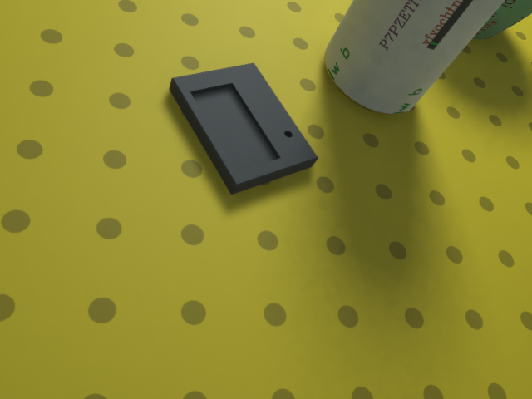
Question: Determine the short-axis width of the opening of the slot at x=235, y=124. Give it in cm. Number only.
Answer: 2.8

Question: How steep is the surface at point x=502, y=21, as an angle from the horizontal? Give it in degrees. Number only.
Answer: 74

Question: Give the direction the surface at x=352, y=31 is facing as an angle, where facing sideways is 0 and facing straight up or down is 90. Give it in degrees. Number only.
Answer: 0

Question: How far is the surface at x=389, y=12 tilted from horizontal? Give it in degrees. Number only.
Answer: 90

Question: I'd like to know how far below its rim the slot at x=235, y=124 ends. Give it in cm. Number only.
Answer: 0.3

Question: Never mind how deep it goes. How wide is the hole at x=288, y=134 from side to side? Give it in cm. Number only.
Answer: 0.5

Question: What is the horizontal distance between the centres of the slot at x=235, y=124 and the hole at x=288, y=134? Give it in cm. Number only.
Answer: 3.2

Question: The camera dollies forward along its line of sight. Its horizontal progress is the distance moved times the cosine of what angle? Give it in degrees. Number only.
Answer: 53

